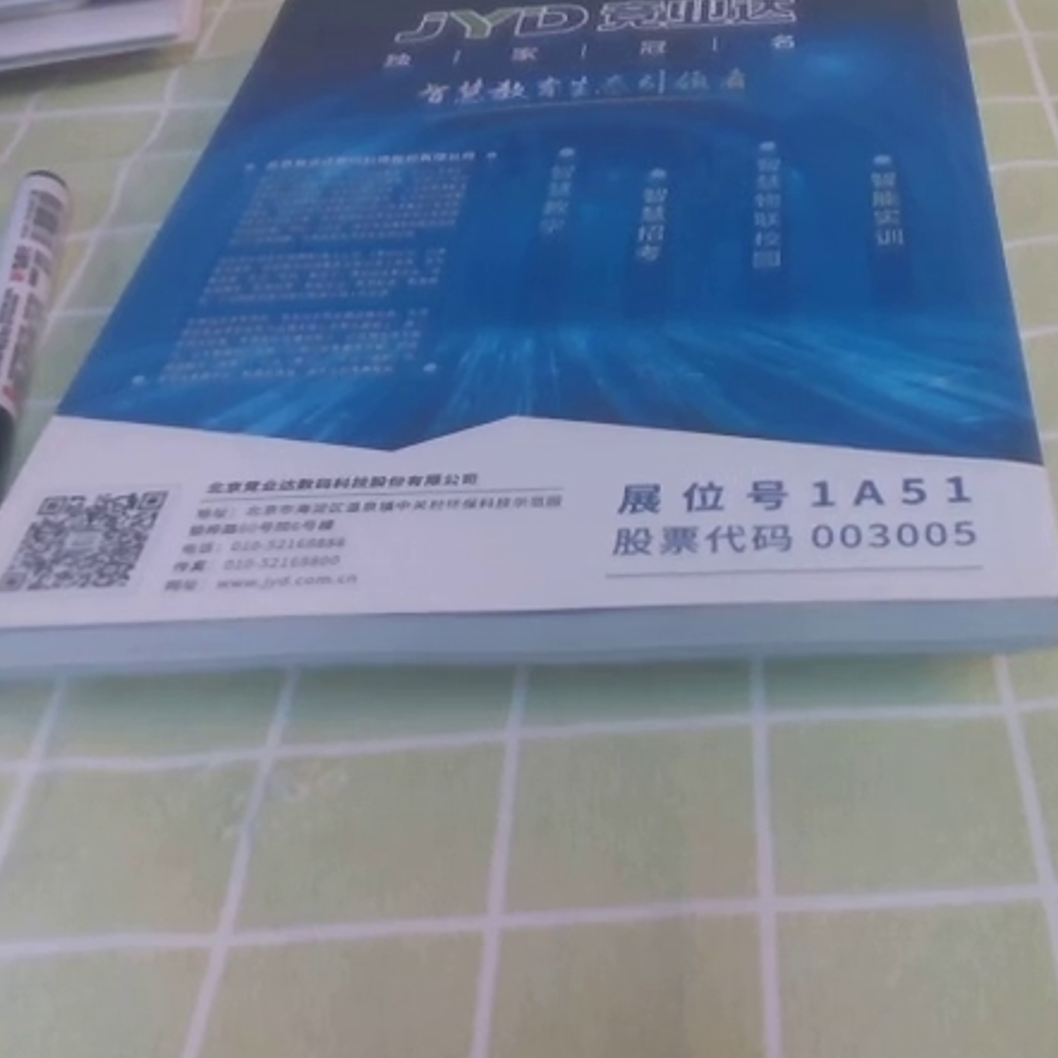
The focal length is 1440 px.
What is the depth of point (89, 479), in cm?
30.5
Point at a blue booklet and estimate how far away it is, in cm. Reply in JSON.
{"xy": [568, 271], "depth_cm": 34.2}
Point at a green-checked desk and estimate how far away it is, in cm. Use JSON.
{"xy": [759, 872], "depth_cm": 25.5}
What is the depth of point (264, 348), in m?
0.332
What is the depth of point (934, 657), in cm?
28.5
